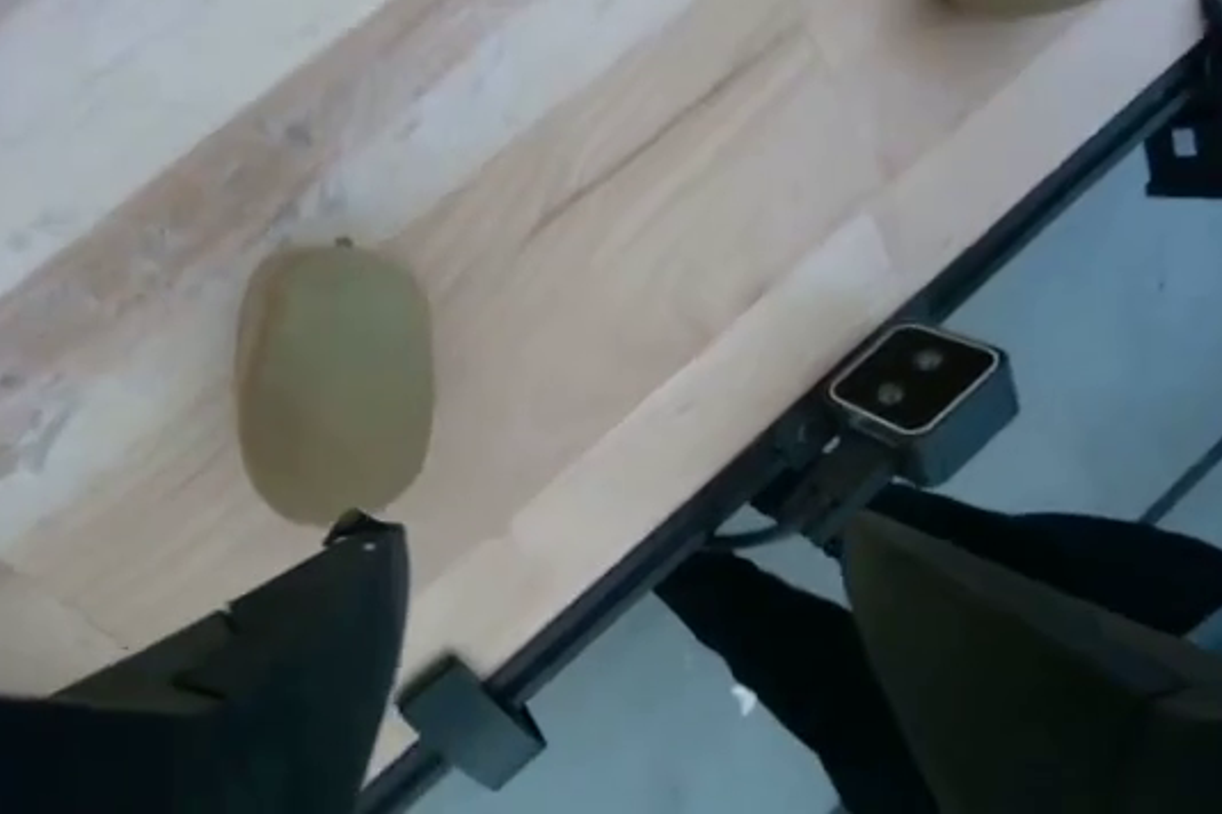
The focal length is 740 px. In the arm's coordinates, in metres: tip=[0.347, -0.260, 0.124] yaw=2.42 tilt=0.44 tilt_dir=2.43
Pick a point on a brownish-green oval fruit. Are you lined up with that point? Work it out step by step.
Brownish-green oval fruit: pixel (332, 357)
Spot straight below the gripper: (409, 347)
Offset right in the image: about -0.028 m
Offset up in the image: about 0.010 m
Image right, in the arm's axes = (cos(yaw), sin(yaw)) = (cos(2.42), sin(2.42)) = (-0.751, 0.661)
Image up, in the arm's axes = (-sin(yaw), cos(yaw)) = (-0.661, -0.751)
Move = offset right * image right + offset up * image up = -0.028 * (-0.751, 0.661) + 0.010 * (-0.661, -0.751) = (0.014, -0.026) m
New position = tip + move = (0.347, -0.260) + (0.014, -0.026) = (0.361, -0.286) m
Distance to move = sqrt(0.014^2 + (-0.026)^2) = 0.030 m
Lined up (within 0.02 m)? 0.030 >= 0.02, so no
